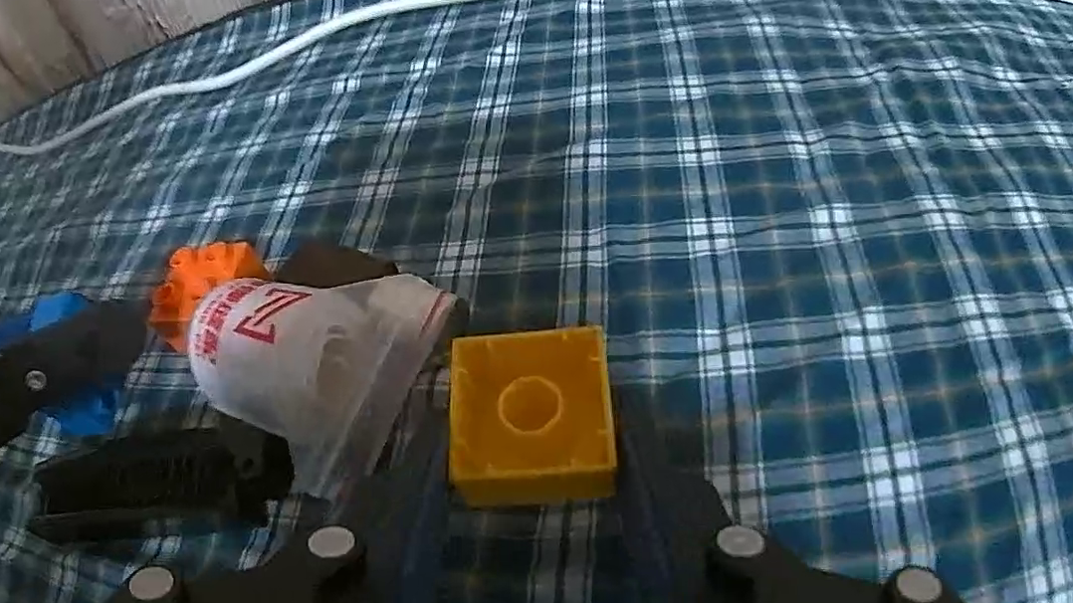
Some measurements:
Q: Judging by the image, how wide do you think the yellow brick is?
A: Something like 31 mm.
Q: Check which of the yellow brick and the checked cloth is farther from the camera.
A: Looks like the checked cloth.
